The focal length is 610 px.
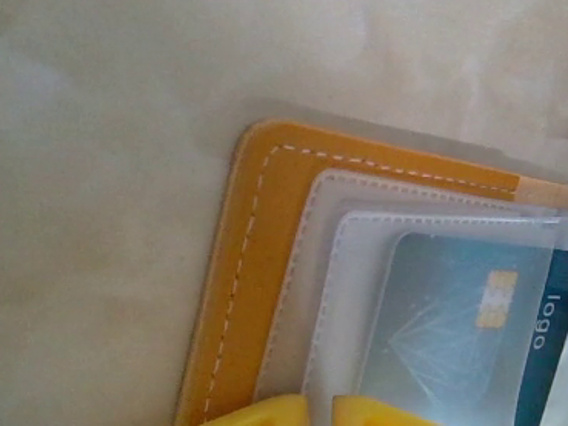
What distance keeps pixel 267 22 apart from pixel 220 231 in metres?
0.03

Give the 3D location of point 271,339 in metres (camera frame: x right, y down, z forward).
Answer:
(-0.002, 0.018, 0.089)

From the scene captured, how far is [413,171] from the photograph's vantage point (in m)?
0.10

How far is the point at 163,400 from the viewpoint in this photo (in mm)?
85

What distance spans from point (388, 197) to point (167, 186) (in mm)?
36

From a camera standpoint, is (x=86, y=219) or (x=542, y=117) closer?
(x=86, y=219)

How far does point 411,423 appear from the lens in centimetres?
7.9

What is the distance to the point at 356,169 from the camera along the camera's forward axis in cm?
8.9

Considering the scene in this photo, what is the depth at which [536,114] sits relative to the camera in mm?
116

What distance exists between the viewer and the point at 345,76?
86 millimetres

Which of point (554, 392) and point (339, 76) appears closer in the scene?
point (339, 76)

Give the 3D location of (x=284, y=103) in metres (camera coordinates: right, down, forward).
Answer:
(0.000, -0.015, 0.082)

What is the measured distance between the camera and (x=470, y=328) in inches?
4.37

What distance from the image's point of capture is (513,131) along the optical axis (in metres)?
0.11

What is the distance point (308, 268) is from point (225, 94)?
1.12 inches

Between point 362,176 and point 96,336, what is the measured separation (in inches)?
1.68

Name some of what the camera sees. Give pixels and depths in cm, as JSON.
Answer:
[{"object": "blue-teal credit card", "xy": [462, 329], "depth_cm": 11.0}]

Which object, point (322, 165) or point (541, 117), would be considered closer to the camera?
point (322, 165)
